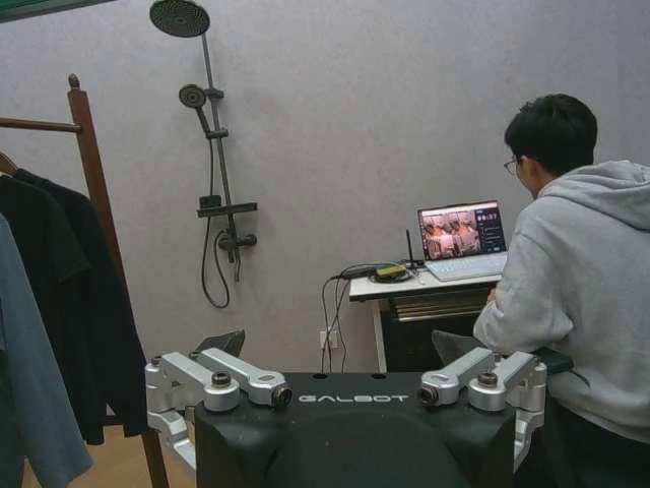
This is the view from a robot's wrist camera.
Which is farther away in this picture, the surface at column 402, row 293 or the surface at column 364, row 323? surface at column 364, row 323
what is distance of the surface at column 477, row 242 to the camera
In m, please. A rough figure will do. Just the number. 1.5
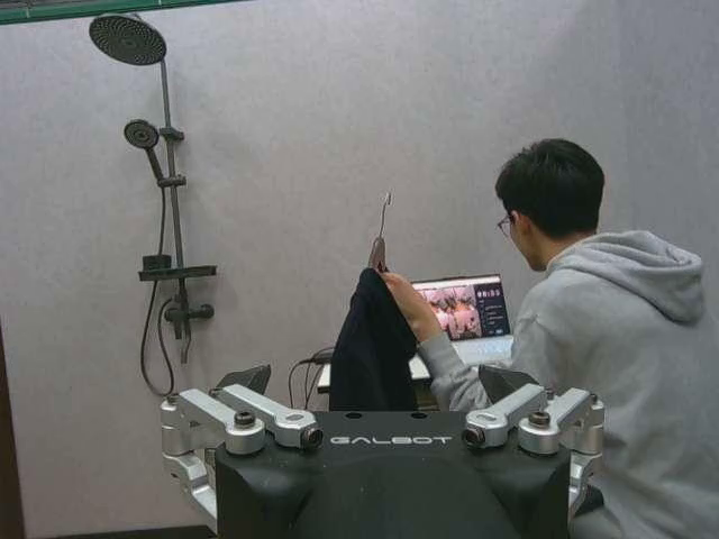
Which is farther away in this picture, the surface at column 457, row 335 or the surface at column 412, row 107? surface at column 412, row 107
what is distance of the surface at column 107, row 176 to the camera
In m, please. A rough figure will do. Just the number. 1.6
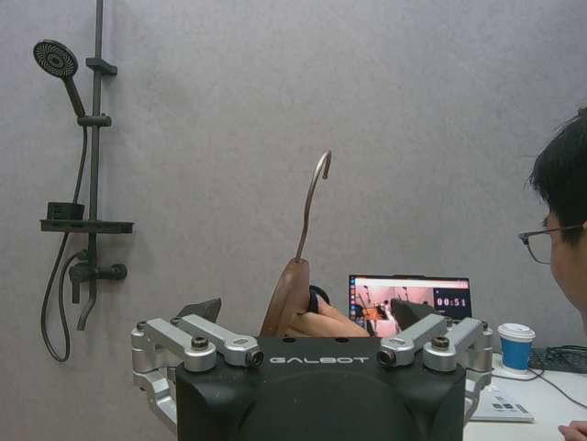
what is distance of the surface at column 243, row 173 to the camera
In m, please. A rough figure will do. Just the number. 1.1
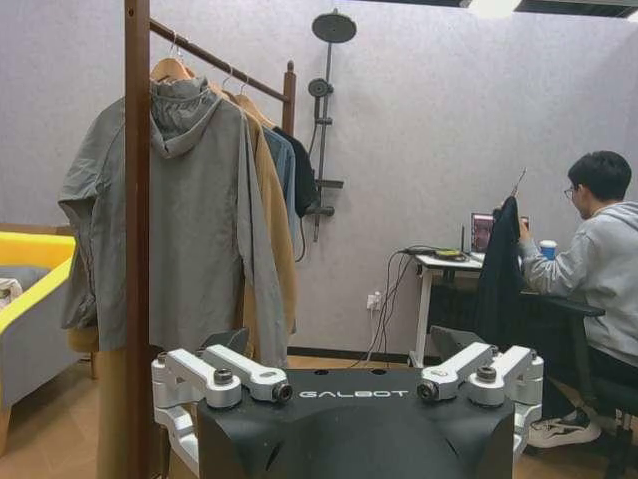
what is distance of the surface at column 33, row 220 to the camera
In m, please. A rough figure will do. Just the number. 2.2
